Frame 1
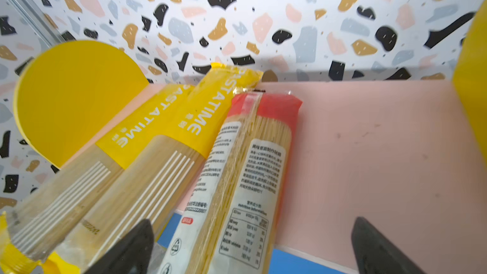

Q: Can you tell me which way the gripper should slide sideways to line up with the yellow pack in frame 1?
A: left
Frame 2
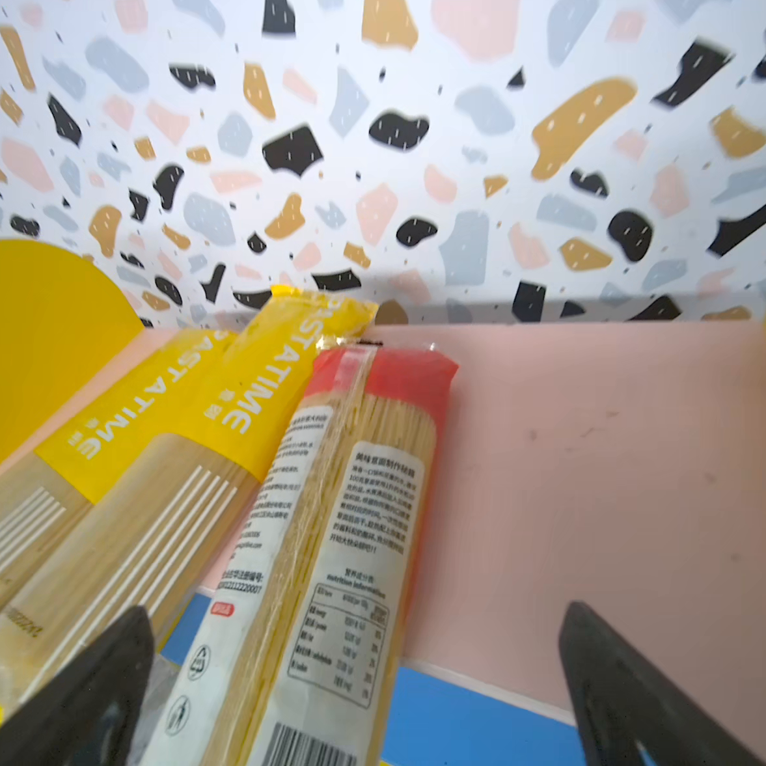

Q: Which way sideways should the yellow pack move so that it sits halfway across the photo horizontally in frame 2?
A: right
